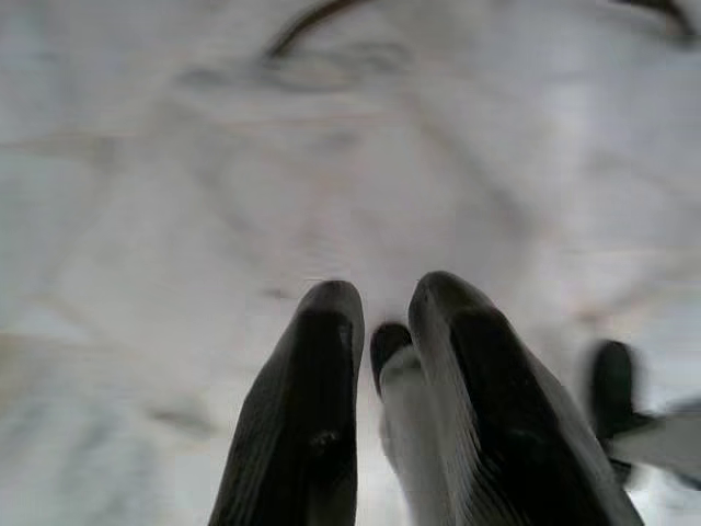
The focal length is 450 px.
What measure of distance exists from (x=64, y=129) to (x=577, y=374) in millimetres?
937

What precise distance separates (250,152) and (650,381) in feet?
2.298

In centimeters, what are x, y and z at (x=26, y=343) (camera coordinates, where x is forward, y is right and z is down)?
(77.3, -58.1, 14.1)

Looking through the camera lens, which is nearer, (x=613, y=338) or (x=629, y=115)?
(x=613, y=338)

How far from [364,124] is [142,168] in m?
0.395

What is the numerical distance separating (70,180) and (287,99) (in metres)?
0.414

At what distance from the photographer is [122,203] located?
2.537 feet

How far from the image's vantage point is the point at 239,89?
0.769 meters

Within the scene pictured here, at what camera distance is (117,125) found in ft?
2.563

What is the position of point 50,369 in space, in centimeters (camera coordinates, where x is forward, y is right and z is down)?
(76.4, -53.2, 18.5)

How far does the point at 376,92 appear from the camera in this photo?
759 millimetres

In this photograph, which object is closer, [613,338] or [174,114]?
[613,338]

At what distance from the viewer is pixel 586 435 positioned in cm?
6.2

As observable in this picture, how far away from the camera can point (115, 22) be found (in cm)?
79.4

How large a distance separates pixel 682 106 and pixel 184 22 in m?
0.876

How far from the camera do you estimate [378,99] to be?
75.8 cm

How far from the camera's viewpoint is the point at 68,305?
0.770 metres

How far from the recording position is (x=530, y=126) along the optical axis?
2.458ft

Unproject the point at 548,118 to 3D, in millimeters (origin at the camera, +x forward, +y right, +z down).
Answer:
(750, 326, -246)

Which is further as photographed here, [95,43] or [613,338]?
[95,43]

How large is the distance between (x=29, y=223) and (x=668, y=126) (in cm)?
112.7
